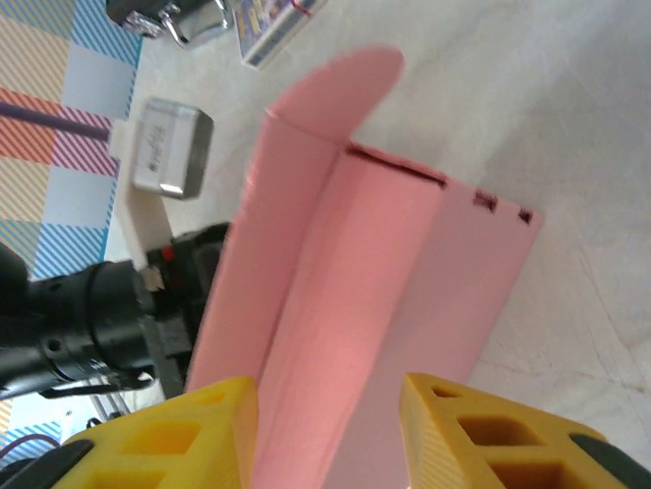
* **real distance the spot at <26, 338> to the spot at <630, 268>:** 260 millimetres
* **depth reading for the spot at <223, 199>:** 373 millimetres
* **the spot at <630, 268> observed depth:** 157 millimetres
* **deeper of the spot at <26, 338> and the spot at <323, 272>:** the spot at <26, 338>
